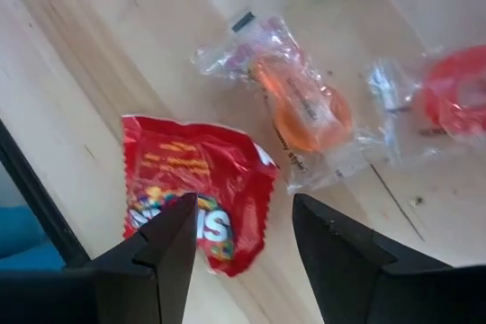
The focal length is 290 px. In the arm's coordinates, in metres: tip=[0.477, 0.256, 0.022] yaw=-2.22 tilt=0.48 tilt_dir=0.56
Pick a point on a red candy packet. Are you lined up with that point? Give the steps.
Red candy packet: pixel (225, 184)
Going straight down, the gripper lands at: (254, 208)
Offset right in the image ≈ -0.012 m
Offset up in the image ≈ 0.007 m
Image right, in the arm's axes = (cos(yaw), sin(yaw)) = (cos(-2.22), sin(-2.22)) = (-0.605, -0.797)
Image up, in the arm's axes = (-sin(yaw), cos(yaw)) = (0.797, -0.605)
Move = offset right × image right + offset up × image up = -0.012 × (-0.605, -0.797) + 0.007 × (0.797, -0.605) = (0.013, 0.005) m
Target = tip + move = (0.477, 0.256) + (0.013, 0.005) = (0.490, 0.261) m
Length of the move = √(0.013² + 0.005²) = 0.014 m
Lined up (within 0.02 m)? 0.014 < 0.02, so yes
